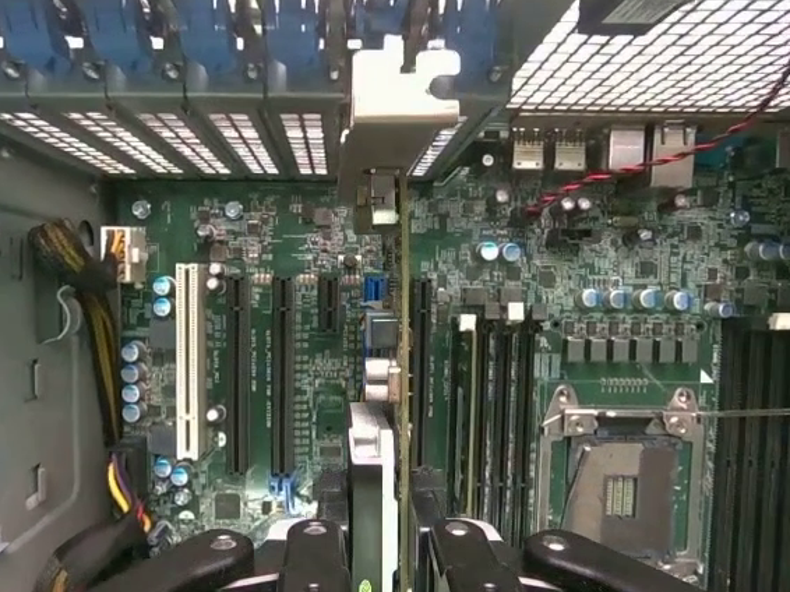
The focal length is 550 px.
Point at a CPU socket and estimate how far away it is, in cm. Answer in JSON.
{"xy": [623, 487], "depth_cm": 25.4}
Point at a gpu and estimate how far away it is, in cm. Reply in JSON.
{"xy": [374, 538], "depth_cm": 13.1}
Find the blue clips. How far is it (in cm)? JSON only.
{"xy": [122, 35], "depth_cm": 12.5}
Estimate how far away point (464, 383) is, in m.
0.232
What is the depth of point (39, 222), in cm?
19.8
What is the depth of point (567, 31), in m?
0.145
